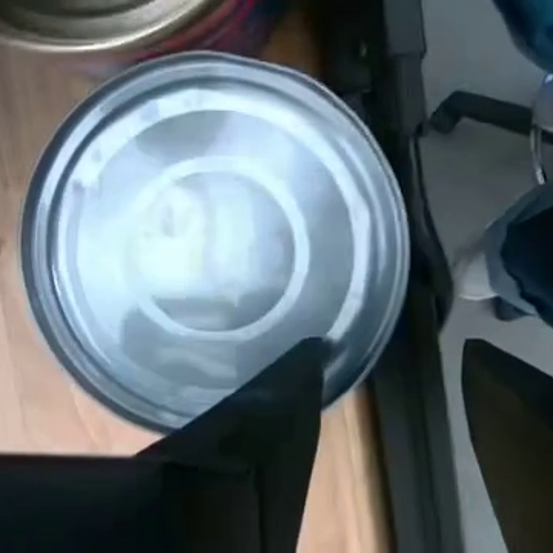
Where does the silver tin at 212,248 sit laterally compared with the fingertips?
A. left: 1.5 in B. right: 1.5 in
A.
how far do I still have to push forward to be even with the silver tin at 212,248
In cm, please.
1.3 cm.
